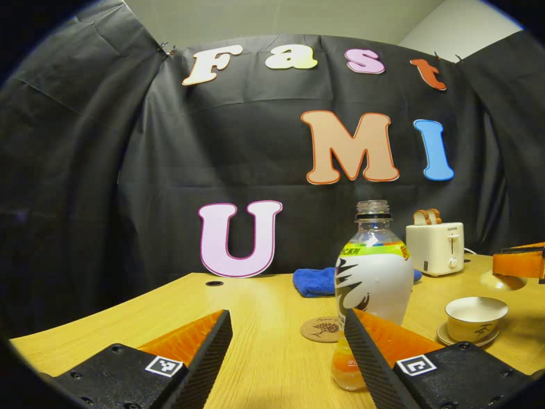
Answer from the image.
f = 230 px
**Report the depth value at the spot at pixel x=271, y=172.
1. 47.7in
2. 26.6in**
2

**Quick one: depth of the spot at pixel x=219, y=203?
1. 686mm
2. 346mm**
1

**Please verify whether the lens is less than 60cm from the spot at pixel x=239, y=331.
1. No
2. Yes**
2

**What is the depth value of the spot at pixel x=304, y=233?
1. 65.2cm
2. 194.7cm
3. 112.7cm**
1

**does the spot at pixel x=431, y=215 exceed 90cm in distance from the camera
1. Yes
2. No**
2

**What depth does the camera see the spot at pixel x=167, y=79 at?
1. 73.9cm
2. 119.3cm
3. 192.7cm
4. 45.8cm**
1

